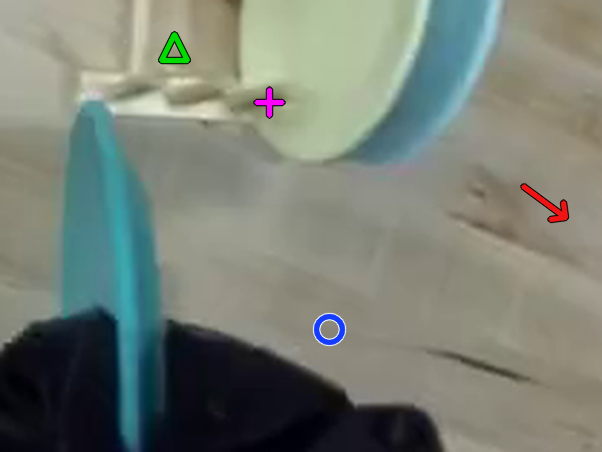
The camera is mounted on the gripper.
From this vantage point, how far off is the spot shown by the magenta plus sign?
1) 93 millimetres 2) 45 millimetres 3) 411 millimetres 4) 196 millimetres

3

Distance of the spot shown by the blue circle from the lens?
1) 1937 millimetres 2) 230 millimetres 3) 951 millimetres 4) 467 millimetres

4

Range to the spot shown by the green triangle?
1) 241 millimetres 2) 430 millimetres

2

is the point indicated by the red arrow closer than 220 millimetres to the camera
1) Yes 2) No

2

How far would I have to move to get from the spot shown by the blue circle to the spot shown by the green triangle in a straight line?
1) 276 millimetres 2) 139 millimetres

2

